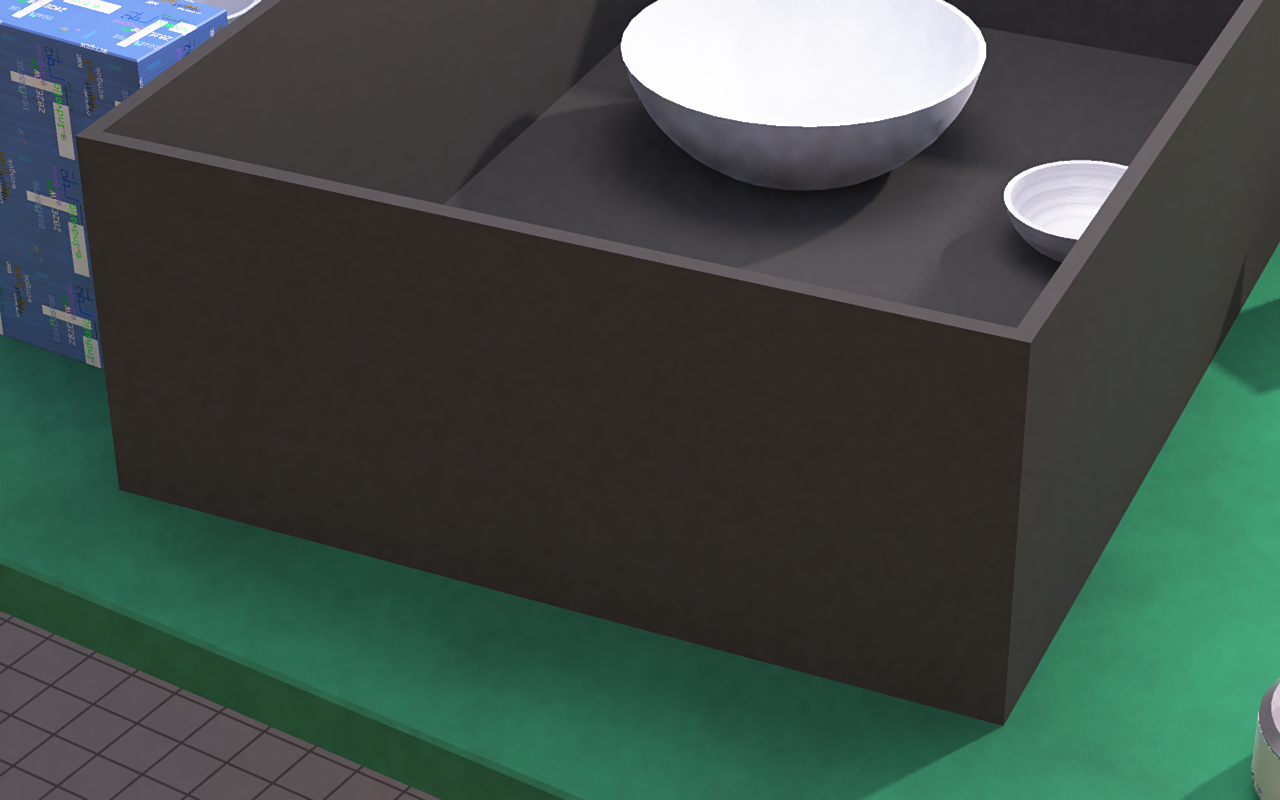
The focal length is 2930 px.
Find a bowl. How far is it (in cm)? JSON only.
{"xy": [803, 83], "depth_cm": 156.0}
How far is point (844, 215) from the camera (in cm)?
146.0
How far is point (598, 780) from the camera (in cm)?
109.1
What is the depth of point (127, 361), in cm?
122.1
